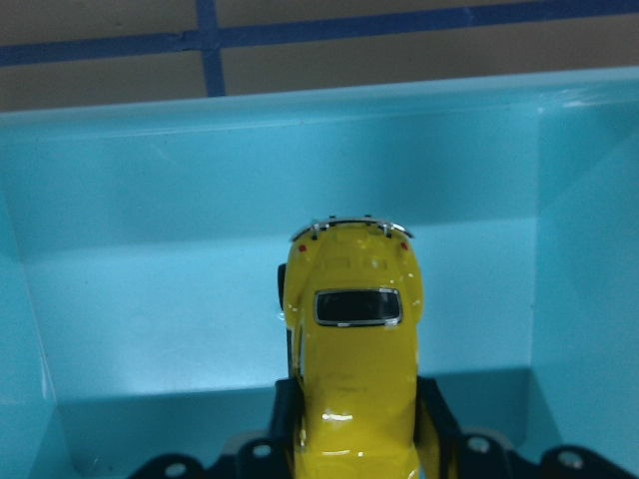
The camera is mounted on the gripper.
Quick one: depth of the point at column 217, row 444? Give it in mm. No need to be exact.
It's 299 mm away.
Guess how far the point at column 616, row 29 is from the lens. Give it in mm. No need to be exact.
About 246 mm from the camera.
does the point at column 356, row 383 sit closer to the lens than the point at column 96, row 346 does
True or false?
True.
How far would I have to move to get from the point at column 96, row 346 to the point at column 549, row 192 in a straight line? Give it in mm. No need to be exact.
I'd say 281 mm.
